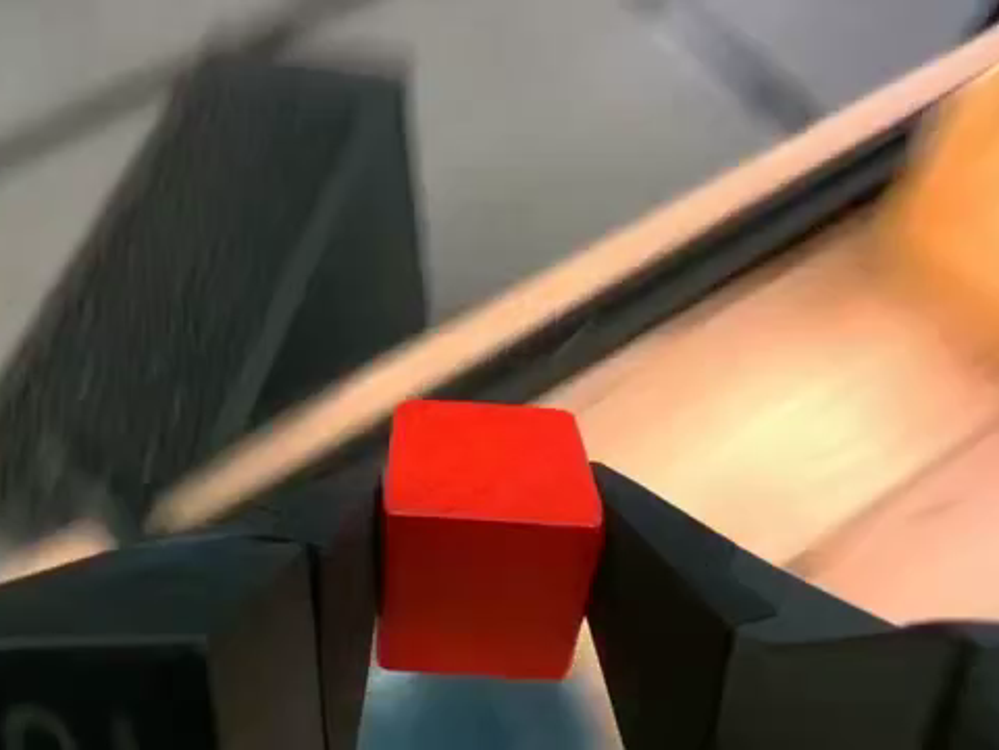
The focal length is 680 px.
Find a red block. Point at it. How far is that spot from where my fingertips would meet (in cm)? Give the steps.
Where the fingertips would meet: pixel (475, 500), depth ~ 11.0 cm
Red block: pixel (492, 501), depth ~ 9.1 cm
Forward = object depth - fingertip depth = 9.1 - 11.0 = -1.9 cm
Right of the fingertips ~ 0.1 cm
Down from the fingertips ~ -0.3 cm
Total distance = sqrt(forward**2 + right**2 + down**2) = sqrt((-1.9)**2 + 0.1**2 + (-0.3)**2) = 1.9 cm
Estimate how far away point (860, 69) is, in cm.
143.2
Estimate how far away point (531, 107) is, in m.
1.46
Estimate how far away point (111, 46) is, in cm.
166.9
